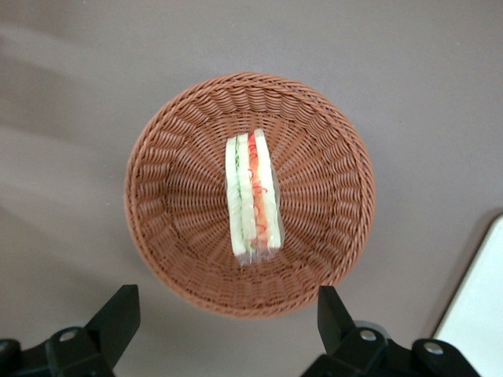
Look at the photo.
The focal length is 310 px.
Tool tip moves 58 centimeters along its heading. Still short of the reddish-brown wicker basket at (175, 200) afterwards? no
Is my end effector aligned on the reddish-brown wicker basket inside 5 centimeters? no
